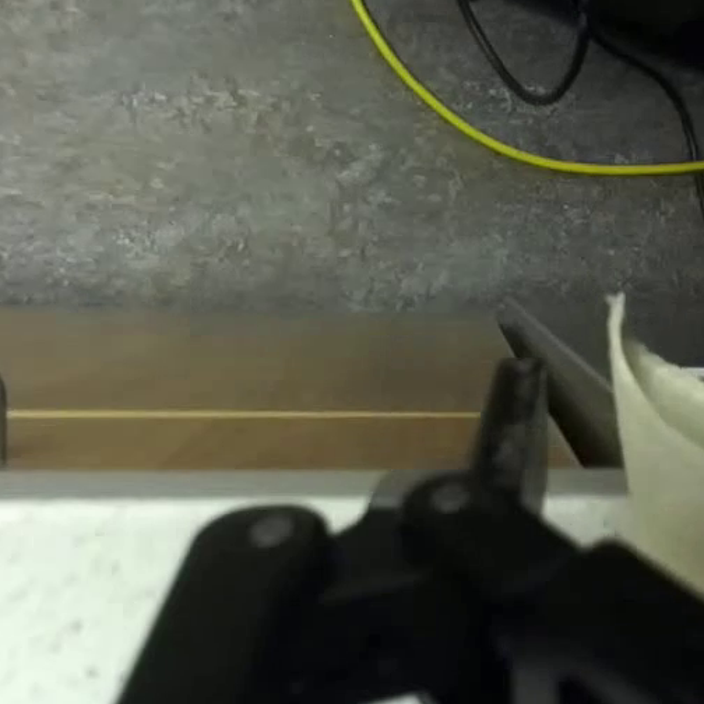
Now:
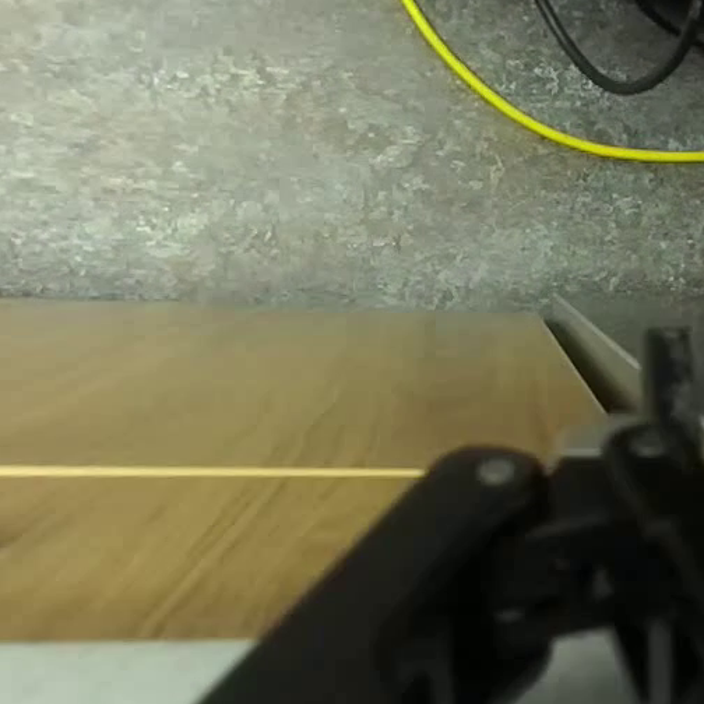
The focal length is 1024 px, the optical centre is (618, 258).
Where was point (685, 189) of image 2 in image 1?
[630, 200]
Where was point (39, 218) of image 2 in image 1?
[26, 232]
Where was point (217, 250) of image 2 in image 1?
[193, 261]
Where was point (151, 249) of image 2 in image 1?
[130, 260]
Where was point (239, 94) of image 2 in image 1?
[213, 114]
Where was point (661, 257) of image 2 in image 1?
[609, 264]
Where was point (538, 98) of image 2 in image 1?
[493, 116]
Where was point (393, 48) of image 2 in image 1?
[357, 71]
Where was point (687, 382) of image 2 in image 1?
on the gripper
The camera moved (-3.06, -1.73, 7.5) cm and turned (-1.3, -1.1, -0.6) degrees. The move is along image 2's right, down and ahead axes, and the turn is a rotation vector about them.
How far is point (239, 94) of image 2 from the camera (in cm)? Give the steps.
Match in image 1: (213, 114)
Lens distortion: small
With the camera's turn undone = (213, 114) rotated by (1.3, 1.1, 0.6) degrees = (236, 87)
Parallax in y = 87 − 94 = -7 px, too small to triangulate
Depth ≈ 97.4 cm
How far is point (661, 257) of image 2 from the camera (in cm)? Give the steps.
Match in image 1: (609, 264)
Lens distortion: small
With the camera's turn undone = (609, 264) rotated by (1.3, 1.1, 0.6) degrees = (629, 241)
Parallax in x = 629 − 661 = -32 px
Pixels from centre = 629 − 618 = 11 px
Depth = (focal length × move right − pixels from centre × move ahead) ÷ parallax = (1024 × (-3.06) − 11 × 7.5) ÷ (-32) = (-3133.44 − 82.5) ÷ (-32) = -3215.94 ÷ (-32) = 100.5 cm
